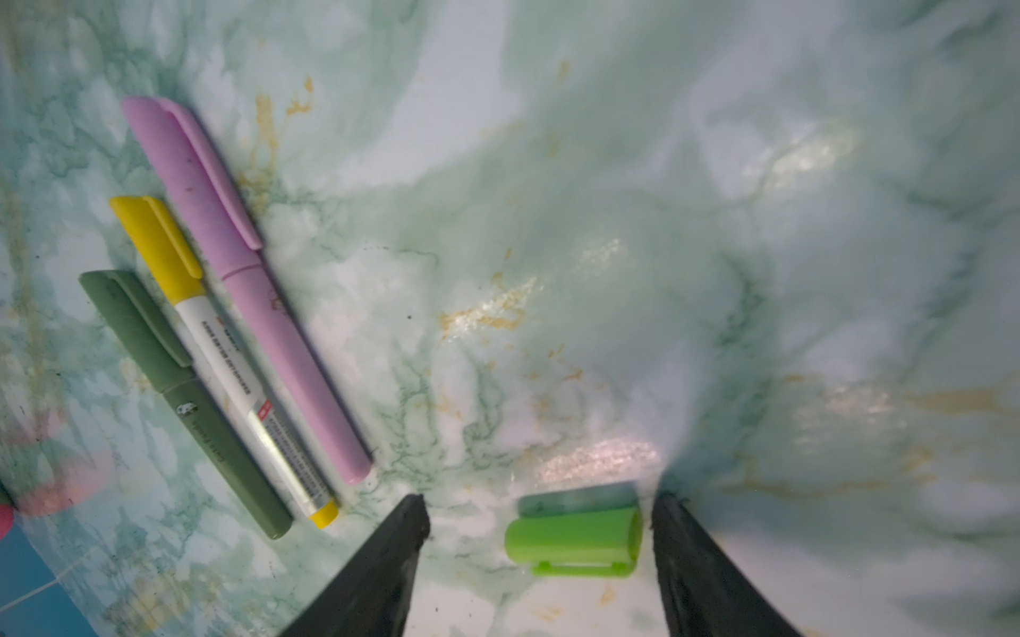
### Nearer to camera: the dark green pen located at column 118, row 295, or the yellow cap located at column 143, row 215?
The yellow cap.

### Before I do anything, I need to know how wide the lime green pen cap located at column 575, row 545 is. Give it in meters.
0.019m.

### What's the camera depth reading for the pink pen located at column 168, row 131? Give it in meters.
0.109m.

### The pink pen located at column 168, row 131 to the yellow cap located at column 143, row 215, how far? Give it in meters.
0.041m.

